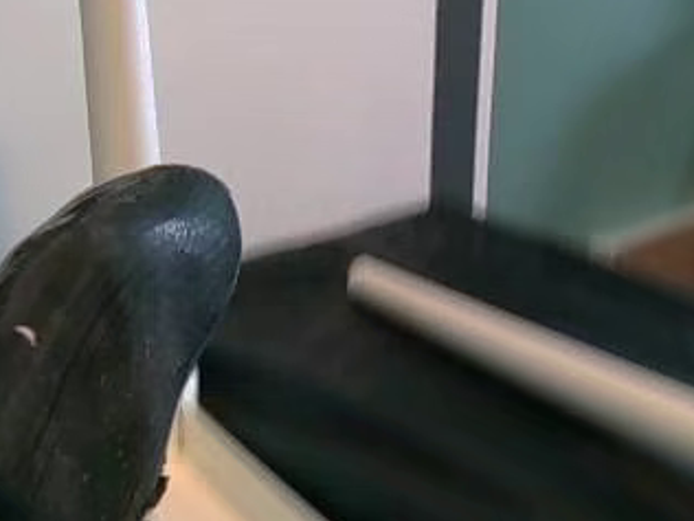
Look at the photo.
Question: Depth order question: does point (132, 388) come after point (345, 234) going away from the camera?
Answer: No

Question: How far is point (383, 89) beyond point (64, 348) as seen from the camera, in inches?
Answer: It's 30.9 inches deeper.

Question: Which of these is closer to the viewer: point (34, 341) or point (200, 324)?
Answer: Point (34, 341) is nearer the lens.

Question: From the camera, how far is point (510, 271), in inches?
Answer: About 31.6 inches from the camera.

